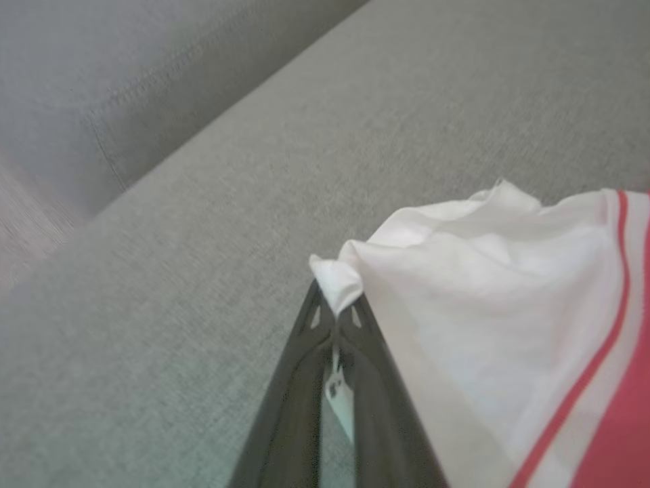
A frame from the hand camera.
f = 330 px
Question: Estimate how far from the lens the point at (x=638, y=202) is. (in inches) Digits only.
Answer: 4.8

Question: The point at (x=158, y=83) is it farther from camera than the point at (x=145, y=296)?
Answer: Yes

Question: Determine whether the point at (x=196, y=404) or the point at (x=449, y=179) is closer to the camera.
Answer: point at (x=196, y=404)

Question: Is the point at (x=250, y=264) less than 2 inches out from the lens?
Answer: No

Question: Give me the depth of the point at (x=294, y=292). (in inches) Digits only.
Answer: 5.4

